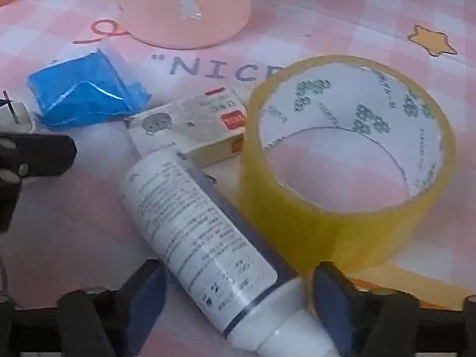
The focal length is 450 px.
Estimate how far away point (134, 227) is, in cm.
18.1
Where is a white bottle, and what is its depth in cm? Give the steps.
Pixel: (246, 290)
Opposite edges: (204, 313), (274, 251)
Apparent size = √((274 - 204)² + (313 - 251)²) = 94 px
Real size ≈ 3.1 cm
Depth = focal length × real size / apparent size = 450 × 3.1 / 94 = 14.8 cm
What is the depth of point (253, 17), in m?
0.279
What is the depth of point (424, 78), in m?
0.254
